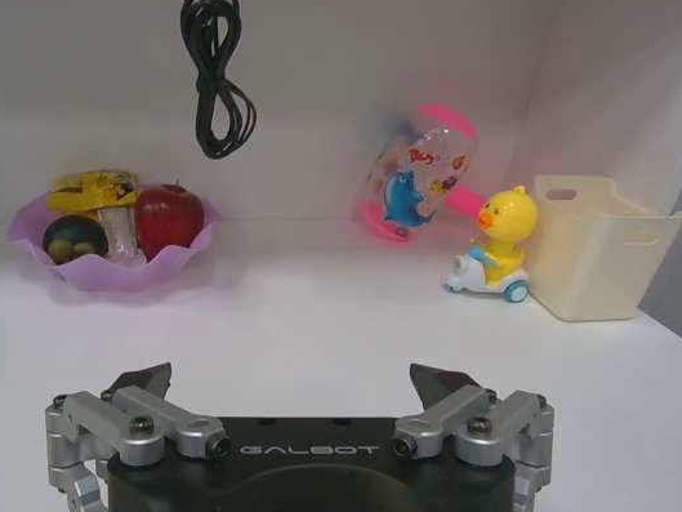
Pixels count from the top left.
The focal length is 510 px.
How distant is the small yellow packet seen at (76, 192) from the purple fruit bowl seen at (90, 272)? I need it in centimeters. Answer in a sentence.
distance from the purple fruit bowl seen at (90, 272) to the small yellow packet seen at (76, 192) is roughly 10.8 centimeters
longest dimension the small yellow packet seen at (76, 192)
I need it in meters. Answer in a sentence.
Physically, the small yellow packet seen at (76, 192) is about 0.088 meters in length.
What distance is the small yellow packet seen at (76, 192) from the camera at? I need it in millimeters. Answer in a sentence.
Seen from the camera, the small yellow packet seen at (76, 192) lies at a depth of 530 millimeters.
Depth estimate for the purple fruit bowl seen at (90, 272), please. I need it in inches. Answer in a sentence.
Relative to the camera, the purple fruit bowl seen at (90, 272) sits at a depth of 18.5 inches.
